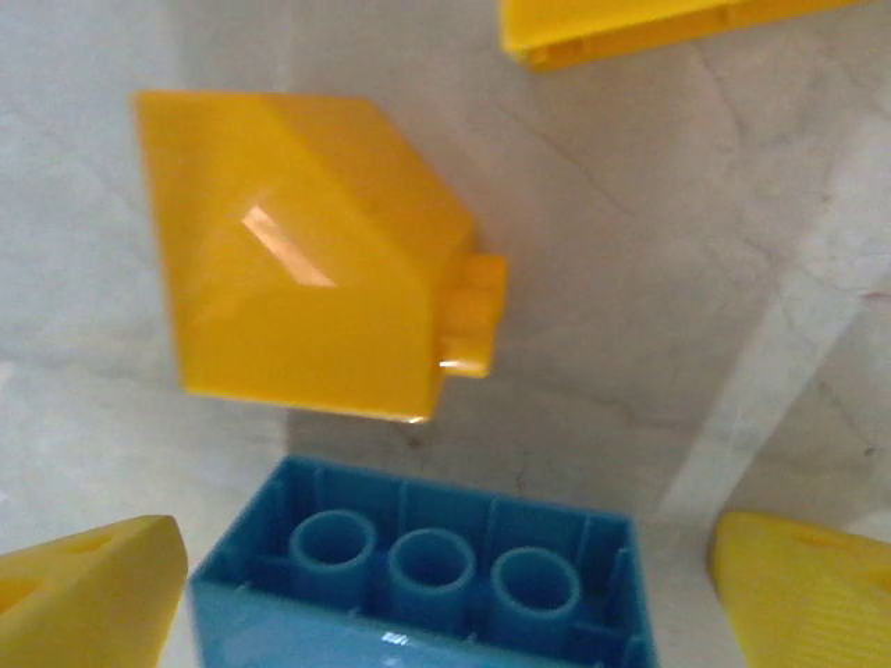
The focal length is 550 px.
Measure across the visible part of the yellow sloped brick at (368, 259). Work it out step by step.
Real size ≈ 4.1 cm
Endpoints: (160, 249), (506, 266)
Size in pixels = √((506 − 160)² + (266 − 249)²) = 346 px
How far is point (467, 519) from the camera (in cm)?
9.4
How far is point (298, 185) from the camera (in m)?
0.049
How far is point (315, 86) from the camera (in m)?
0.076
